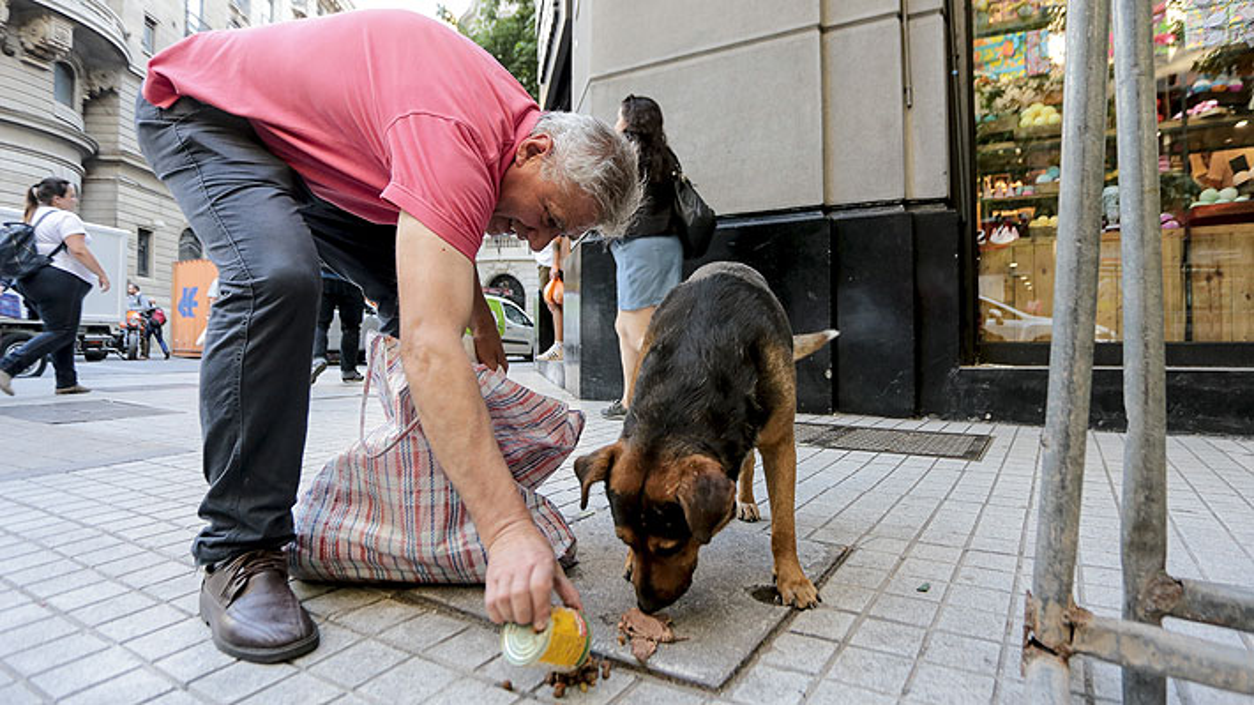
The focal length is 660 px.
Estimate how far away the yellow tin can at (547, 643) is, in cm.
138.0
